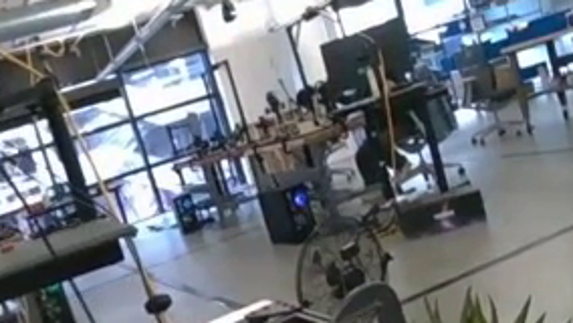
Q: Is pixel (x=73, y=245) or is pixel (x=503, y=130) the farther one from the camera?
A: pixel (x=503, y=130)
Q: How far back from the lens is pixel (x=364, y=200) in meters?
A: 4.80 metres
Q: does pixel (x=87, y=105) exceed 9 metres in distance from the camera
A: no
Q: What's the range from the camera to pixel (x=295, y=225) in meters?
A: 4.99 metres
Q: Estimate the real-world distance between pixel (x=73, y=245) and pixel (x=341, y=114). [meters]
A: 3.74 metres
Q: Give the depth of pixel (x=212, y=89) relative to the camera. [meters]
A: 5.60 metres
